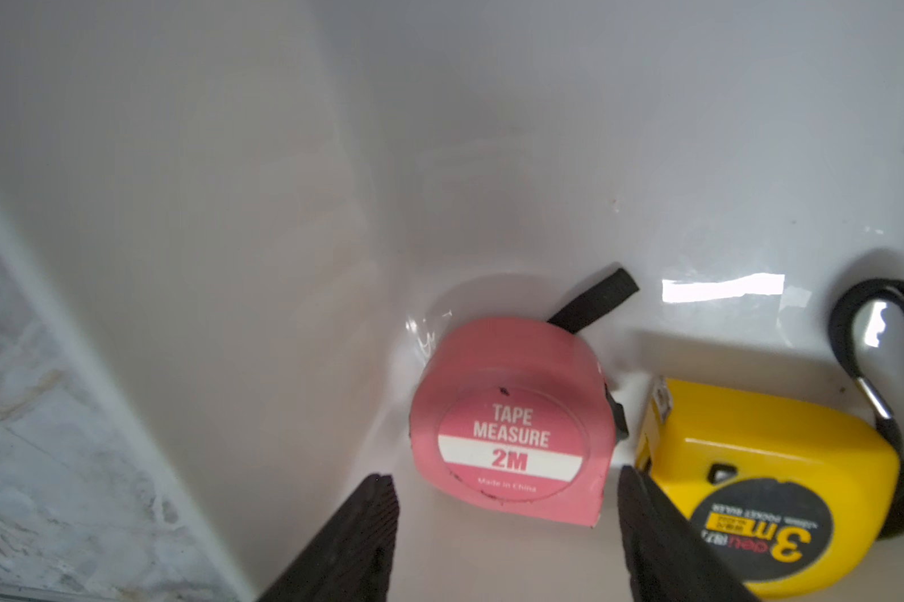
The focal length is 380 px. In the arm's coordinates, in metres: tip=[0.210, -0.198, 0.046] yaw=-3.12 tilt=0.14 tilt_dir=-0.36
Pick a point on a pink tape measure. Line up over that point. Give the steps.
Pink tape measure: pixel (508, 421)
Spot straight below the gripper: (514, 451)
Gap right in the picture ≈ -0.002 m
Gap up in the picture ≈ 0.010 m
Picture right, in the arm's axes = (cos(yaw), sin(yaw)) = (cos(-3.12), sin(-3.12)) = (-1.000, -0.022)
Picture up, in the arm's axes = (-sin(yaw), cos(yaw)) = (0.022, -1.000)
Move = gap right × picture right + gap up × picture up = -0.002 × (-1.000, -0.022) + 0.010 × (0.022, -1.000) = (0.002, -0.010) m
New position = tip + move = (0.210, -0.198) + (0.002, -0.010) = (0.212, -0.208) m
Distance to move = √(0.002² + (-0.010)²) = 0.010 m
Already lined up (within 0.02 m)? 0.010 < 0.02, so yes
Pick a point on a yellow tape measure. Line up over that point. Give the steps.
Yellow tape measure: pixel (766, 481)
Spot straight below the gripper: (514, 451)
Gap right in the picture ≈ 0.061 m
Gap up in the picture ≈ 0.005 m, ignoring height (the point only appears below the landing spot because of the viewpoint)
Picture right, in the arm's axes = (cos(yaw), sin(yaw)) = (cos(-3.12), sin(-3.12)) = (-1.000, -0.022)
Picture up, in the arm's axes = (-sin(yaw), cos(yaw)) = (0.022, -1.000)
Move = gap right × picture right + gap up × picture up = 0.061 × (-1.000, -0.022) + 0.005 × (0.022, -1.000) = (-0.061, -0.006) m
New position = tip + move = (0.210, -0.198) + (-0.061, -0.006) = (0.149, -0.204) m
Distance to move = √((-0.061)² + (-0.006)²) = 0.061 m
Already lined up (within 0.02 m)? 0.061 ≥ 0.02, so no
